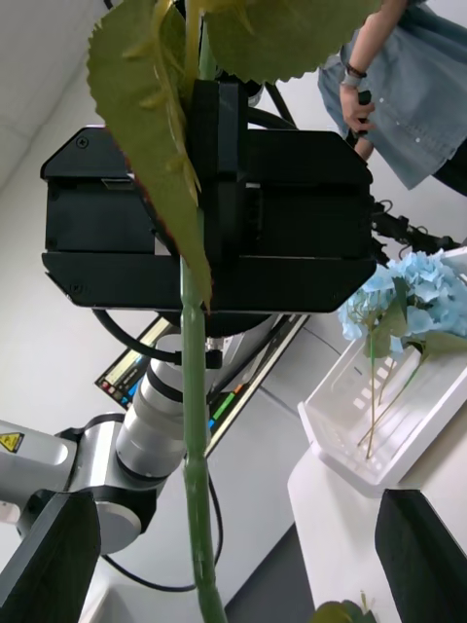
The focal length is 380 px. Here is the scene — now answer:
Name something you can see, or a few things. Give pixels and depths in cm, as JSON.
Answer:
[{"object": "pale ceiling", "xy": [57, 67], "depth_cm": 231.9}]

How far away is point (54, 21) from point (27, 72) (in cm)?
32.0

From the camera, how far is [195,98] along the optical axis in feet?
0.237

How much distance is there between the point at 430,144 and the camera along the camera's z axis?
1.240 m

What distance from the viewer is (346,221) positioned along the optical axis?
135 mm

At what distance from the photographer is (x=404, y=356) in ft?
2.419

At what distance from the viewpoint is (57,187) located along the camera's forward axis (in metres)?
0.139

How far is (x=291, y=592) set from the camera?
199.9cm

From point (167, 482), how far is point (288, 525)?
821 mm

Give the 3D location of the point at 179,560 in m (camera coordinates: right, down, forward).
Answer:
(-0.317, 1.599, 2.448)

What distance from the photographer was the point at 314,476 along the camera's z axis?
0.791 m

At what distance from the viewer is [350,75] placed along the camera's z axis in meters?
1.107

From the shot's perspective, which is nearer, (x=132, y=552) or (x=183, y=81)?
(x=183, y=81)

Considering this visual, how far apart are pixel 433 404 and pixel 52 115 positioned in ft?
9.020

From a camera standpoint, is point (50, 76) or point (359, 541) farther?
point (50, 76)

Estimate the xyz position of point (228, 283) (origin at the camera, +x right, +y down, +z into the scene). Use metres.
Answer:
(0.000, -0.010, 0.133)

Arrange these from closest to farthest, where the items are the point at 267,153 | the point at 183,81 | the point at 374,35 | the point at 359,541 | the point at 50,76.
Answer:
the point at 183,81 < the point at 267,153 < the point at 359,541 < the point at 374,35 < the point at 50,76
